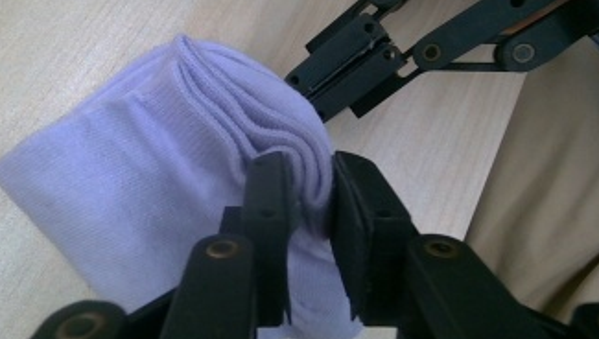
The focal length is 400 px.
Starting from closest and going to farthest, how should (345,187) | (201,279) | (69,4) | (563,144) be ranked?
(201,279) → (345,187) → (69,4) → (563,144)

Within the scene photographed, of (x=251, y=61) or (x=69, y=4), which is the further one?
(x=69, y=4)

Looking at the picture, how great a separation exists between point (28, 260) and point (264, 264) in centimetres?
8.5

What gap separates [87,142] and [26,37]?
0.052m

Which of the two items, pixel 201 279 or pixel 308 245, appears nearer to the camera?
pixel 201 279

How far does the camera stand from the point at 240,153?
3.91 inches

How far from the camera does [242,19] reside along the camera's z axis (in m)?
0.142

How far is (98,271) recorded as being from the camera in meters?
0.099

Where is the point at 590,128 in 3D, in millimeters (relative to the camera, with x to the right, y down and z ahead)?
(192, -28, 278)

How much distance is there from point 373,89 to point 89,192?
3.32 inches

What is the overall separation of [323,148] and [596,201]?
260mm

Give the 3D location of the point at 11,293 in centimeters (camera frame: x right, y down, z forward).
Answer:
(-8.4, 3.6, 11.0)

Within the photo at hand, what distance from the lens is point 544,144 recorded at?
276 mm

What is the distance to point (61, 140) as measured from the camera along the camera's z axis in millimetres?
91

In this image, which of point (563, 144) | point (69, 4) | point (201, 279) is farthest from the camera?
point (563, 144)

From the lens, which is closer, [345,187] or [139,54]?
[345,187]

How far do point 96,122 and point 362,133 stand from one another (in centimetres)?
9.8

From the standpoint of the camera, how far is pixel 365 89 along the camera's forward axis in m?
0.120

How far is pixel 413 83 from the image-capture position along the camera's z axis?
16.9 centimetres

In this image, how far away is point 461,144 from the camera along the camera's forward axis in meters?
0.176

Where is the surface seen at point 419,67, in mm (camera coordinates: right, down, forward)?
(34, -29, 115)

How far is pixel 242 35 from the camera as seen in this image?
0.142 m

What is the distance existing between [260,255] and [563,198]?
0.897 feet
